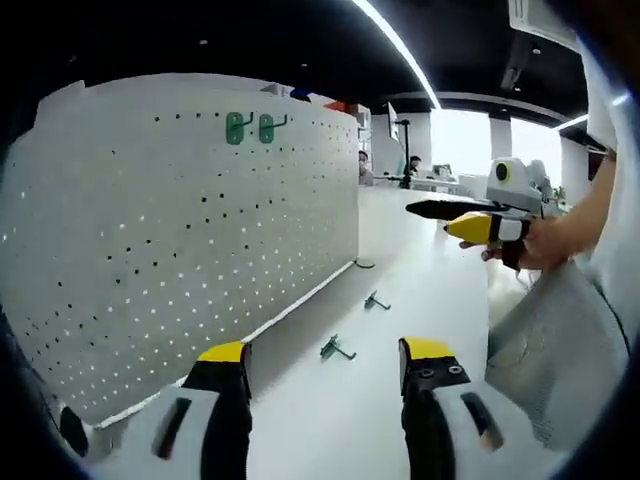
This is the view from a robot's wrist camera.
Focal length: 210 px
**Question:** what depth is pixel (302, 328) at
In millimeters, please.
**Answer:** around 340 millimeters

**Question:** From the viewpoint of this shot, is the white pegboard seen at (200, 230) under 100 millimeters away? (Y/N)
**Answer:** N

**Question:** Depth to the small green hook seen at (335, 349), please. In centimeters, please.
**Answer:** around 29.2 centimeters

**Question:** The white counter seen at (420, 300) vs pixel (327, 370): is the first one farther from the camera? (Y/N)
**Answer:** Y

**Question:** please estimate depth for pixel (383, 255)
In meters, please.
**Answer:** around 0.587 meters

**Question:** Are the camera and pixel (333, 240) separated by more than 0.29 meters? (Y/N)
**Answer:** Y

